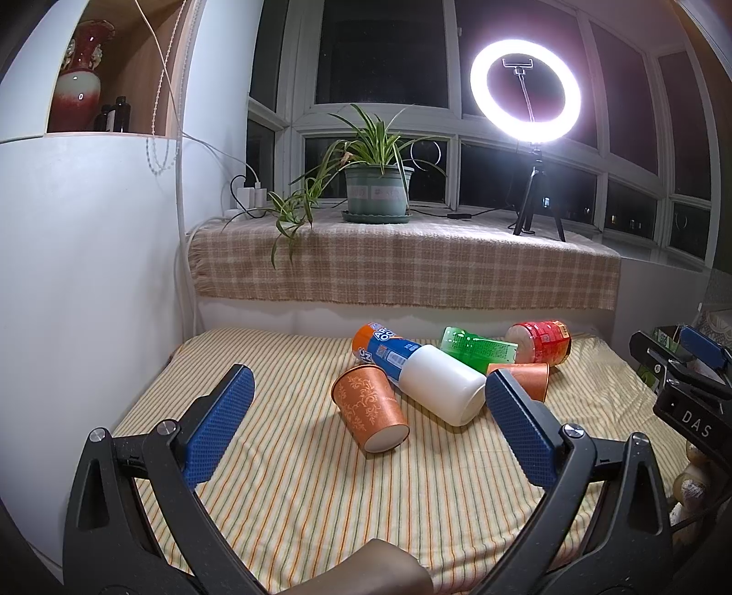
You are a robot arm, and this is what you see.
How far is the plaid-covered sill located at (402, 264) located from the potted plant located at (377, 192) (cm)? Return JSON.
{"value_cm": 16.1}
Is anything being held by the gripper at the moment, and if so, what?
Nothing is being held.
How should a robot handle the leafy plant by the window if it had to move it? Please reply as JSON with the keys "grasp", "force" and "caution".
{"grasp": "hold the pot by its sides, not the leaves", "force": "firm but gentle", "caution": "keep it upright and avoid snagging the trailing leaves"}
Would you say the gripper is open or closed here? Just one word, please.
Open
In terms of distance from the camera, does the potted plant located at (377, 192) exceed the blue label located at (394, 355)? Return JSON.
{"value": true}
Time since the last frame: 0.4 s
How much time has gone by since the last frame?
It has been 0.4 s since the last frame.
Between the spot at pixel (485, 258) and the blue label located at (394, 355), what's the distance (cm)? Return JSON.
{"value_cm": 24.2}
